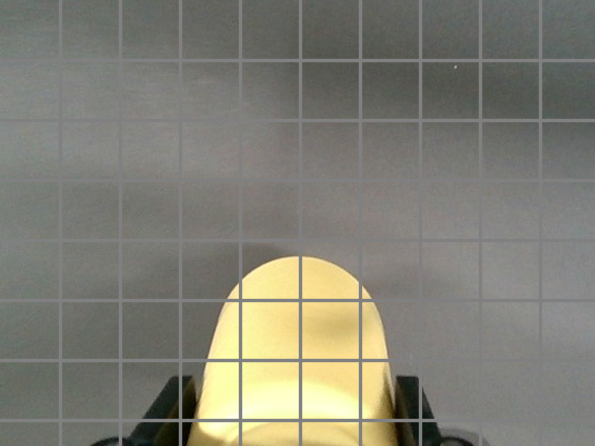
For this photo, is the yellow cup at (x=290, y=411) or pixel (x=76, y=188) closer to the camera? yellow cup at (x=290, y=411)
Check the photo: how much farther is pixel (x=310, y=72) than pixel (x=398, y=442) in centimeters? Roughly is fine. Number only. 13
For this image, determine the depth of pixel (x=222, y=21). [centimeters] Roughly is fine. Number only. 27
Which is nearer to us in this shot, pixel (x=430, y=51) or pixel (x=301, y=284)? pixel (x=301, y=284)
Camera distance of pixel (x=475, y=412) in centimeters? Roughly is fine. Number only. 30
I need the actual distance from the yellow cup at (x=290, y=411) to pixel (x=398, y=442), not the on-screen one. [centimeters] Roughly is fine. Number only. 4
